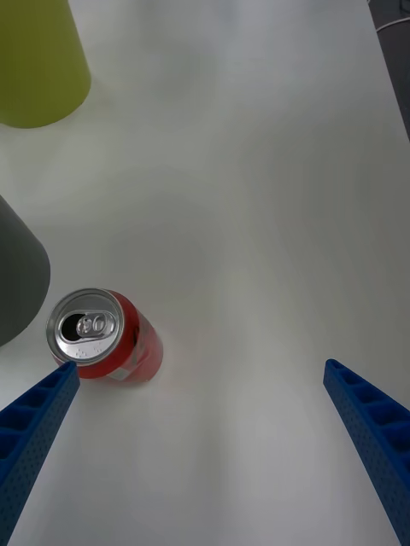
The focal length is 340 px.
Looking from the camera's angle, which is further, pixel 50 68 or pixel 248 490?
pixel 50 68

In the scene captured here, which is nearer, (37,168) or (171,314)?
(171,314)

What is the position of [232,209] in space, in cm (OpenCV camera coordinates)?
(3.5, -7.8, 40.2)

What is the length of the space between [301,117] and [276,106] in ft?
0.126

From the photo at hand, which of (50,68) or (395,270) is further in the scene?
(50,68)

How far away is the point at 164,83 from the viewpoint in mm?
492

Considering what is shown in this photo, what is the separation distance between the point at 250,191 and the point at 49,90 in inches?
11.63

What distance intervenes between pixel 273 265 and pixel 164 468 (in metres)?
0.228

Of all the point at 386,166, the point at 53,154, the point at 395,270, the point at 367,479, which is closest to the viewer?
the point at 367,479

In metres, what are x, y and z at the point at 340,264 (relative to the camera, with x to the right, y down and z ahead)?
(0.150, -0.012, 0.368)

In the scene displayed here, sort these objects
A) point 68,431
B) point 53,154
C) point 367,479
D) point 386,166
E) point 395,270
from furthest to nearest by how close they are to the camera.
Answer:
point 53,154
point 386,166
point 395,270
point 68,431
point 367,479

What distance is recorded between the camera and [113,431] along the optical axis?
31.4 cm

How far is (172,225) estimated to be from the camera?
0.397 m

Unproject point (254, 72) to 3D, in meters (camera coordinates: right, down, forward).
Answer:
(0.075, -0.299, 0.490)

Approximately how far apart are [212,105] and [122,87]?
5.50 inches

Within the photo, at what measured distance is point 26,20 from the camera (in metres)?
0.359

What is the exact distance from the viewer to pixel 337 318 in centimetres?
34.4

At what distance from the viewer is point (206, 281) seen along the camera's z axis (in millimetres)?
367

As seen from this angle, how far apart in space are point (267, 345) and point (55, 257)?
0.260 m

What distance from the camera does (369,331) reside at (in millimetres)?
337

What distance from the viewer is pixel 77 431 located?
31.6 cm

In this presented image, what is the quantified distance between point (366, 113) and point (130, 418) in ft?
1.569

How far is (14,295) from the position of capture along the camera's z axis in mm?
319
